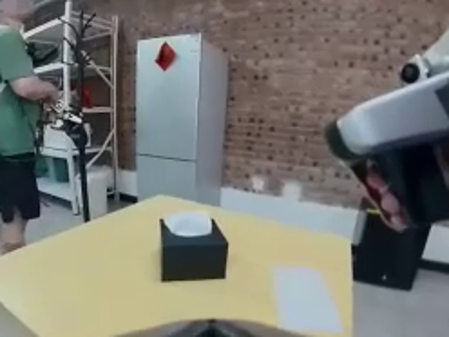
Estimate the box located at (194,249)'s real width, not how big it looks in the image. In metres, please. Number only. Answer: 0.11
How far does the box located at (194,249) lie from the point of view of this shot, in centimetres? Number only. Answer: 44
